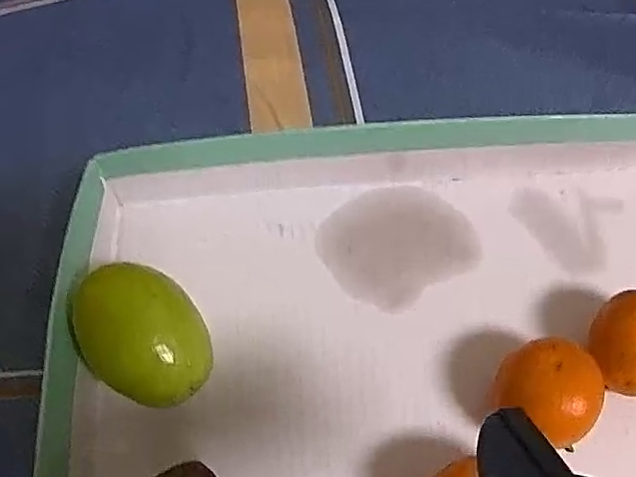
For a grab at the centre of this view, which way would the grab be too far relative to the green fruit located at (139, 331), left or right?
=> right
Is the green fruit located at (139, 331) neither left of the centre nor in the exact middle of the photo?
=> no
